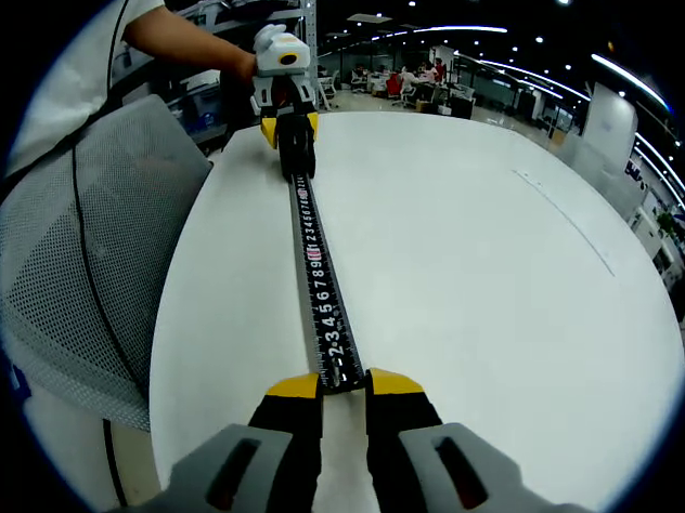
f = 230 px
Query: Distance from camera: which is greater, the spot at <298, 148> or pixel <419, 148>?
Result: Pixel <419, 148>
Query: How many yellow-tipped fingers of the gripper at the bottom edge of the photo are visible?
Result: Two fingers.
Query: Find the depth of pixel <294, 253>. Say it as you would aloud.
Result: Twenty centimetres
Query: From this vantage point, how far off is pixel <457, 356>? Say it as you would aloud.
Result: Thirteen centimetres
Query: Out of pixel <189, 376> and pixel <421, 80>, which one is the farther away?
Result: Pixel <421, 80>
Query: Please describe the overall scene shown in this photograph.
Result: A wrist or hand-held gripper with yellow-tipped fingers holds one end of a black measuring tape that stretches across a white table. At the far end, a person's hand holds a second gripper-like device where the tape ends. A grey mesh chair stands to the left, and an office with desks, people and bright ceiling lights is visible in the background.
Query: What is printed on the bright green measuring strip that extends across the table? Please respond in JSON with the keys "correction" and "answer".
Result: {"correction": "The measuring strip is black, not bright green.", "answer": "Numbers and graduation marks are printed on it, mostly in white."}
